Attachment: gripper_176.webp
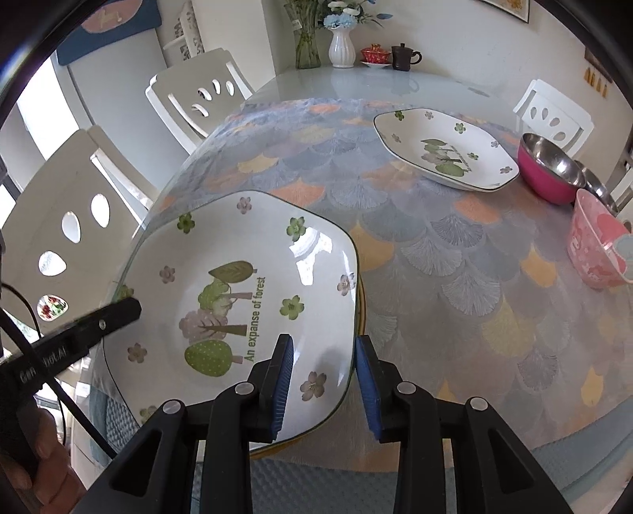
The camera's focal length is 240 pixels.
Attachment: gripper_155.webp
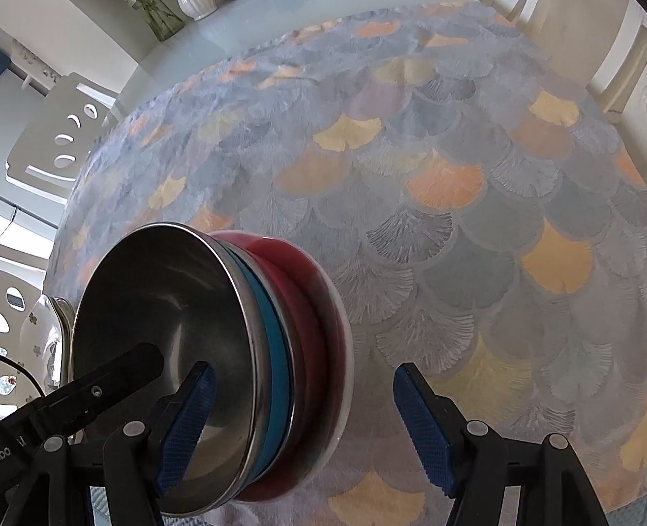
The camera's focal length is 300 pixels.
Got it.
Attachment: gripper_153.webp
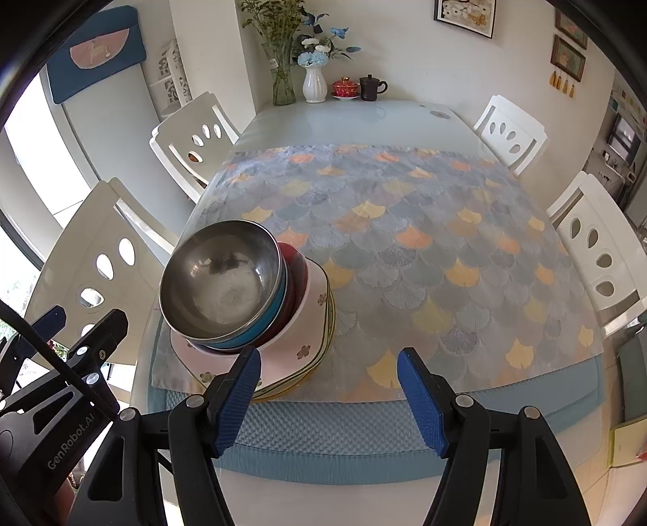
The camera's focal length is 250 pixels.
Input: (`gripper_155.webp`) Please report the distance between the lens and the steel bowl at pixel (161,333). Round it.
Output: roughly 14 cm
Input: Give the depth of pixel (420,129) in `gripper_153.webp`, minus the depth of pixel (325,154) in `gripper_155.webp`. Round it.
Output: 39 cm
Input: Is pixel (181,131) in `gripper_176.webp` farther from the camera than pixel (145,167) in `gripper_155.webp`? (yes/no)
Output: yes
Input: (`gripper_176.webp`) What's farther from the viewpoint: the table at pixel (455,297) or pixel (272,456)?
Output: the table at pixel (455,297)
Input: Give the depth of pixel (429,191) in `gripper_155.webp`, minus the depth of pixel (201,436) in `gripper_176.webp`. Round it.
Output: 13 cm
